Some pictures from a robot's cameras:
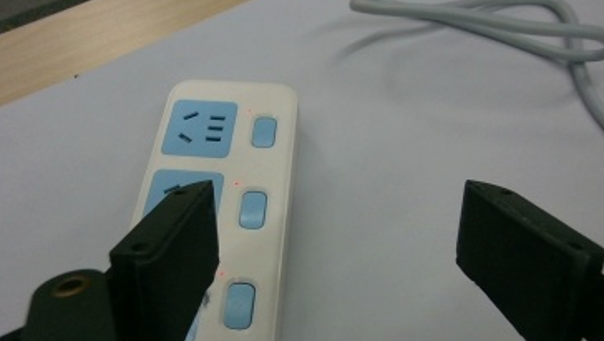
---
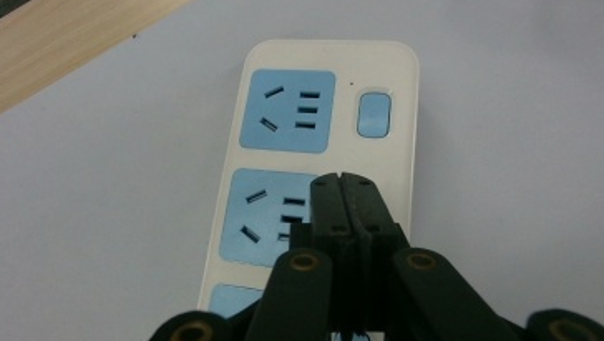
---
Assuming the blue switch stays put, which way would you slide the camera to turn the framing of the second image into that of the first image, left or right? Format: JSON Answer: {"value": "right"}
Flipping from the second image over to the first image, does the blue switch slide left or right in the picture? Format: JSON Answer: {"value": "left"}
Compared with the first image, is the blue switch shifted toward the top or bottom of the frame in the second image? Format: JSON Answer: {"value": "top"}
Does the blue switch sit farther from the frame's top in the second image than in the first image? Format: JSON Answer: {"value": "no"}
